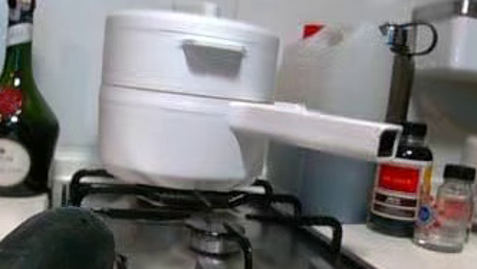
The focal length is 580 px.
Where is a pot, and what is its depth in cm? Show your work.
Pixel: (188, 118)
Endpoints: (249, 25), (249, 183)
Apparent size = 183 − 25 = 158 px
Physical size ≈ 16.2 cm
Distance = focal length × physical size ÷ apparent size = 580 × 16.2 ÷ 158 = 59.5 cm
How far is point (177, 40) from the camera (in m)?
0.551
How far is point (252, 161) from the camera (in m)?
0.609
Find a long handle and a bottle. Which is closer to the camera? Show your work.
Long handle: at (361, 140), depth ≈ 48.4 cm
Bottle: at (403, 177), depth ≈ 68.0 cm
Compare the depths: 48.4 < 68.0
Closer: long handle
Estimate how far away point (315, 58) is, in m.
0.737
